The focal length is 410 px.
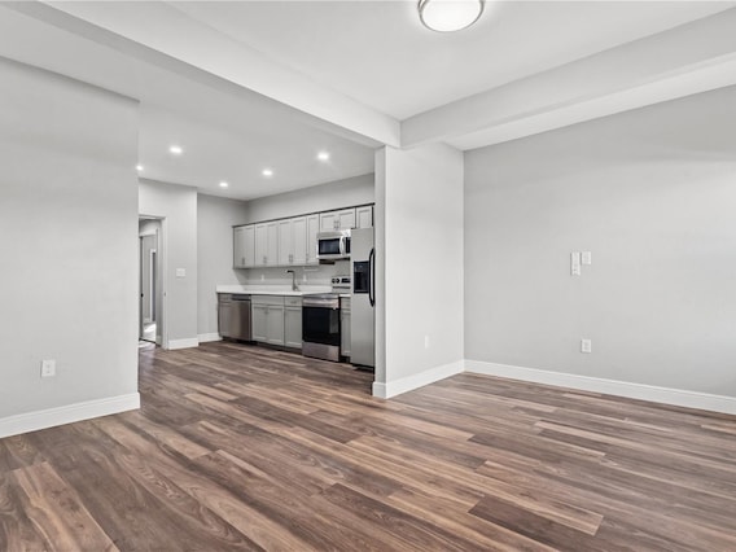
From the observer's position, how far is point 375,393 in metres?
3.93

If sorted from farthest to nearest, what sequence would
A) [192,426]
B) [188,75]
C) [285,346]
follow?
[285,346]
[192,426]
[188,75]

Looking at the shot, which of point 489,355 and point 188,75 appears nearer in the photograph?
point 188,75

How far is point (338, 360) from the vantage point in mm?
5545

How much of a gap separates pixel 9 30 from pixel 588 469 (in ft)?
14.4

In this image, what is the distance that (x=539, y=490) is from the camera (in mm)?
2146

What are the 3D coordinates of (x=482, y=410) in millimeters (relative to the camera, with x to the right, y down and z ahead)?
(979, 1143, 3474)

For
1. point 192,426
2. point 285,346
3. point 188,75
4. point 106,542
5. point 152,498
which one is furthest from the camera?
point 285,346

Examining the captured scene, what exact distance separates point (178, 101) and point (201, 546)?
11.0 feet

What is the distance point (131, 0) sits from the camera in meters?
2.16

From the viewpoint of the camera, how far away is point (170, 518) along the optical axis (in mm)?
1896

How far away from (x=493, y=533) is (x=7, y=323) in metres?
3.36

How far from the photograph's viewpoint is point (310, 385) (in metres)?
4.32

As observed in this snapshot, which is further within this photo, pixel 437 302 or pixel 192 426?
pixel 437 302

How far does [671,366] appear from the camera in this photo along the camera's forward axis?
11.8ft

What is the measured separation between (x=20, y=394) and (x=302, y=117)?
2876 millimetres

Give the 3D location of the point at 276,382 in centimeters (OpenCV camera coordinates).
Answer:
(-98, 115, 442)

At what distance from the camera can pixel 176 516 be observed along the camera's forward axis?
192cm

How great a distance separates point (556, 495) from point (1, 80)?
4386 millimetres

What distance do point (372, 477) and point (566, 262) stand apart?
3099mm

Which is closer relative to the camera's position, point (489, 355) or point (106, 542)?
point (106, 542)

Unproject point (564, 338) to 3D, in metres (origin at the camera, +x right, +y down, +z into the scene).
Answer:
(2.05, 0.66, 4.24)

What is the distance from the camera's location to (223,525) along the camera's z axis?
6.05ft
